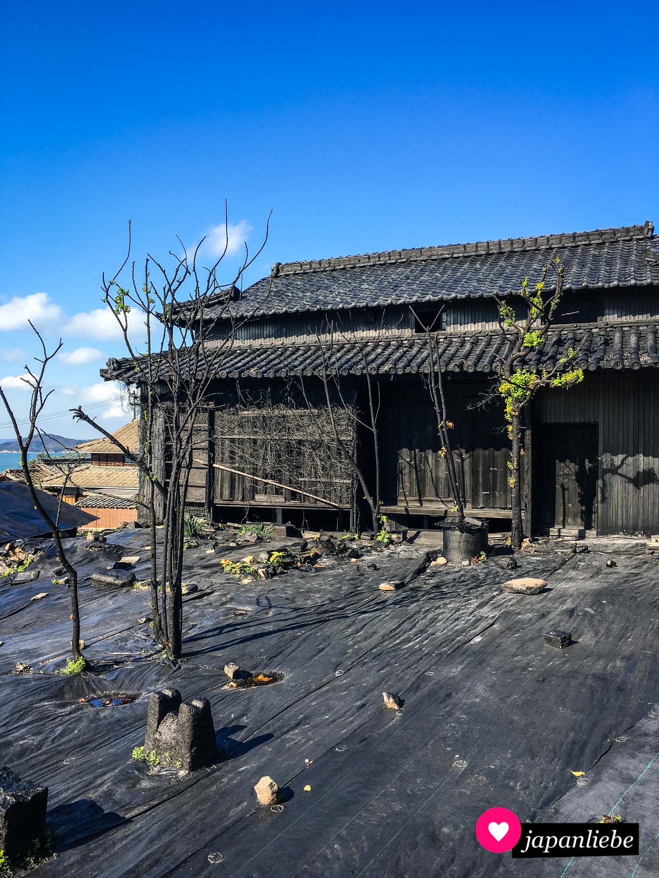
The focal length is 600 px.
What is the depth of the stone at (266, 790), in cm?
341.6
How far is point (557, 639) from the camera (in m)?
5.30
